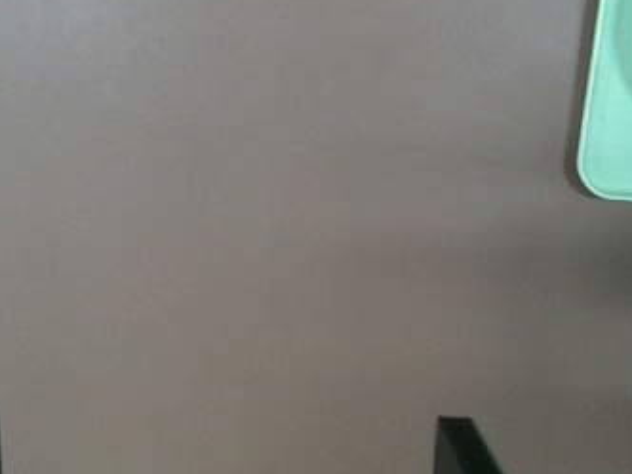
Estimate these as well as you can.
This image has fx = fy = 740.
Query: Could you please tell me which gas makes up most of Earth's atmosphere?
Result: Nitrogen makes up most of Earth's atmosphere.
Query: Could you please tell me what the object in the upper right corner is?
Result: It is a mint green tray with a rounded corner, only partly in view.
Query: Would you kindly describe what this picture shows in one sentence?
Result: The picture shows a mostly bare, greyish-brown surface with part of a mint green tray at the upper right and a dark gripper finger at the bottom edge.
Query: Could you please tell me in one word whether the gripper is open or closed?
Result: Open
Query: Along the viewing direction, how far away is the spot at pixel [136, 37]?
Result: 59.7 centimeters
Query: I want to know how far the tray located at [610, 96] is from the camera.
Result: 64.2 centimeters
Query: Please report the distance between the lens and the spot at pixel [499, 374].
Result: 69.7 centimeters
